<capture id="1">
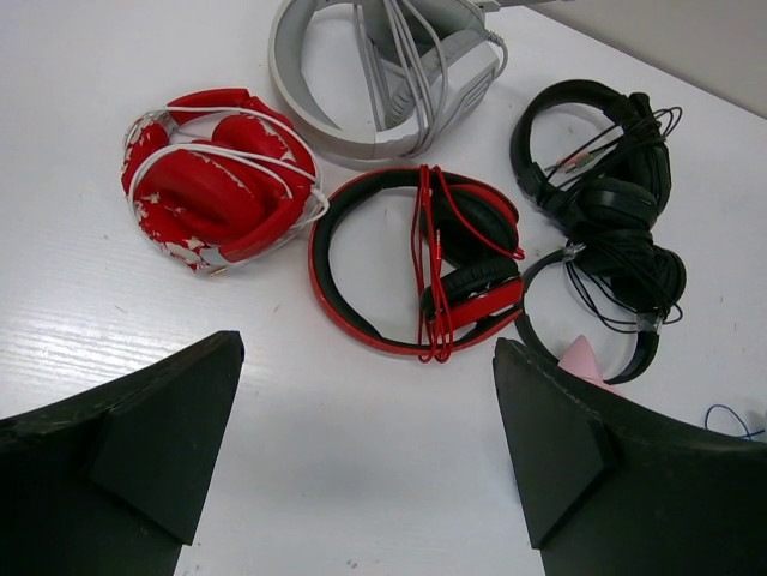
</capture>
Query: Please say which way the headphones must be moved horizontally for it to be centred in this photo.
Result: Right.
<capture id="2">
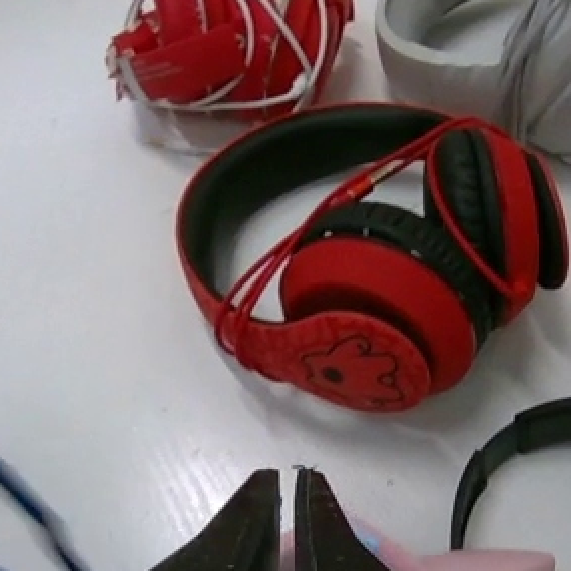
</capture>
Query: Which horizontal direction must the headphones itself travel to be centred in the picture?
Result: Left.
